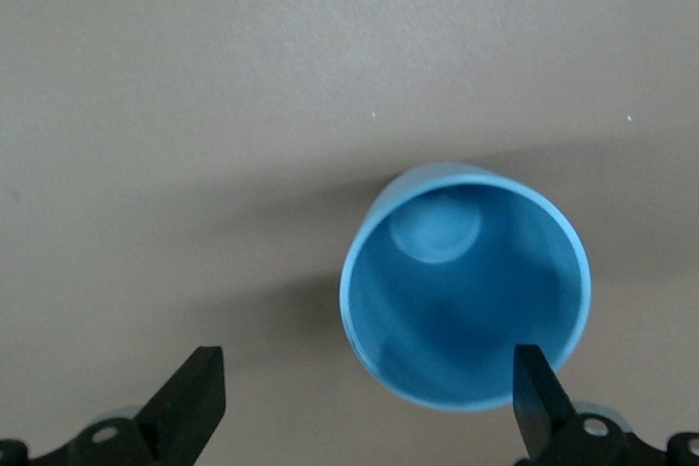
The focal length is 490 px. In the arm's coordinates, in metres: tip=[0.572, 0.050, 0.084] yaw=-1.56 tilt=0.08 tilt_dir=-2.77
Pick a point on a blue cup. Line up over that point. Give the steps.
Blue cup: pixel (466, 266)
Spot straight below the gripper: (371, 346)
Gap right in the image ≈ 0.045 m
Gap up in the image ≈ 0.001 m
Image right, in the arm's axes = (cos(yaw), sin(yaw)) = (cos(-1.56), sin(-1.56)) = (0.011, -1.000)
Image up, in the arm's axes = (-sin(yaw), cos(yaw)) = (1.000, 0.011)
Move = gap right × image right + gap up × image up = 0.045 × (0.011, -1.000) + 0.001 × (1.000, 0.011) = (0.001, -0.045) m
Goal = tip + move = (0.572, 0.050) + (0.001, -0.045) = (0.573, 0.005) m
Length of the move = √(0.001² + (-0.045)²) = 0.045 m
Lined up before moving (within 0.02 m)? 0.045 ≥ 0.02, so no
